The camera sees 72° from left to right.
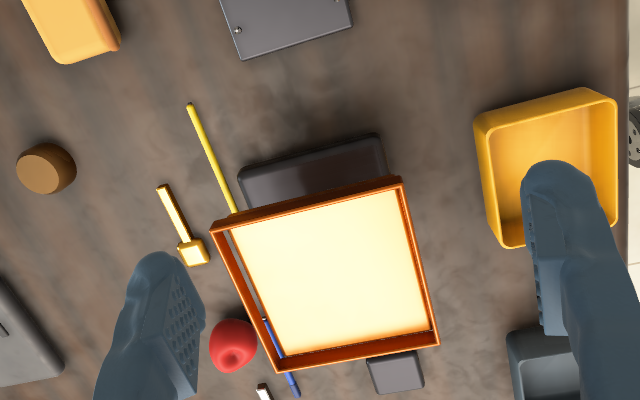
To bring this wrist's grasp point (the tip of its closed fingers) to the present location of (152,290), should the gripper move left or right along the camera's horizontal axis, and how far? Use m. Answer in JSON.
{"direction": "left", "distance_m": 0.056}

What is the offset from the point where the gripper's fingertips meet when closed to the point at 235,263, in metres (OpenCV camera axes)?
(-0.072, 0.033, 0.193)

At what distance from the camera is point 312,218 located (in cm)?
31.0

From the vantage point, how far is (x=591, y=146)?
15.33 inches

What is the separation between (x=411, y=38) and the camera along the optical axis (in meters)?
0.365

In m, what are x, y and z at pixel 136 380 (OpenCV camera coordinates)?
(-0.040, 0.039, 0.095)

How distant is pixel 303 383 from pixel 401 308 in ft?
0.890

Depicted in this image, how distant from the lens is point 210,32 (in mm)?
371

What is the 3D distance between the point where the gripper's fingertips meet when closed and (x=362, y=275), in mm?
201

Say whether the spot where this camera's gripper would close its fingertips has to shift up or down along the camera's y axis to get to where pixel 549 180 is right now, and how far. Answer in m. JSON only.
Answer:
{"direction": "up", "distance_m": 0.019}

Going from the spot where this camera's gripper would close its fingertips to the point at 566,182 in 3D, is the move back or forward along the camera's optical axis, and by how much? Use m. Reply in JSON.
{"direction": "back", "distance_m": 0.028}

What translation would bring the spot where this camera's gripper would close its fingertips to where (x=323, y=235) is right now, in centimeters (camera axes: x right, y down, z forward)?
(-0.6, 1.1, 18.1)

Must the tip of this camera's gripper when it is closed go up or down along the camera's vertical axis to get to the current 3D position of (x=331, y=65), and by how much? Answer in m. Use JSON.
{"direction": "up", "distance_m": 0.131}

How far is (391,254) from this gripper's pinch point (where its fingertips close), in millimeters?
192

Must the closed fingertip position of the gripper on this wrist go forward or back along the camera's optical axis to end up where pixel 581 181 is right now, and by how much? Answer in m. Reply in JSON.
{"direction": "back", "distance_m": 0.028}

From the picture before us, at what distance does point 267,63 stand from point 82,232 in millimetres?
274

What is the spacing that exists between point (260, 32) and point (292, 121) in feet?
0.268

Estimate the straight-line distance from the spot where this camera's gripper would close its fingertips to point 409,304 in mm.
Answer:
224

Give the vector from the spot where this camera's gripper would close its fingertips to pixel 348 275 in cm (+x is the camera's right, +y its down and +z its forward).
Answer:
(1.3, 4.2, 19.5)

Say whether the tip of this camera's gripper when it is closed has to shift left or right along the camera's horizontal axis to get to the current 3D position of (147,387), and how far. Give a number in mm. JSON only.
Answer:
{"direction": "left", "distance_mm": 47}
